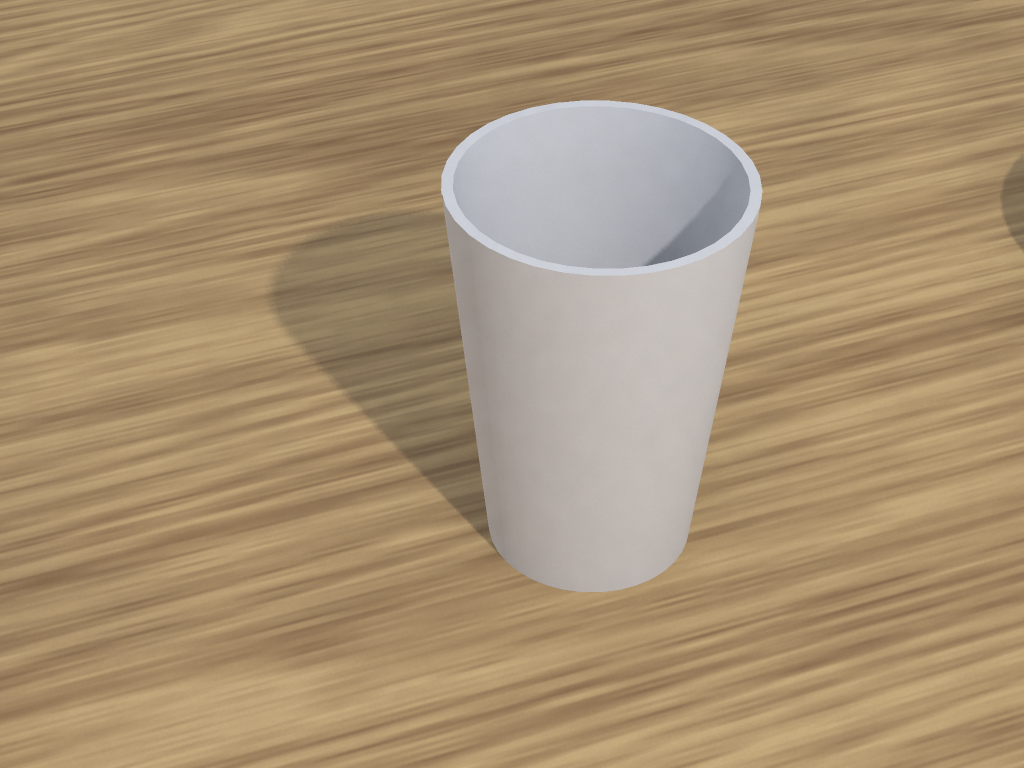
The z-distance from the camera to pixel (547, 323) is 550 millimetres.
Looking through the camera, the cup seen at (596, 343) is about 552 millimetres away.
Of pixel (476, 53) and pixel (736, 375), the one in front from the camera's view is pixel (736, 375).
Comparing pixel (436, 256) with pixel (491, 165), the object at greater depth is pixel (436, 256).
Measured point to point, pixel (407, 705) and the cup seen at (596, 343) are 109 millimetres apart.
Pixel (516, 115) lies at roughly 594 millimetres from the camera.
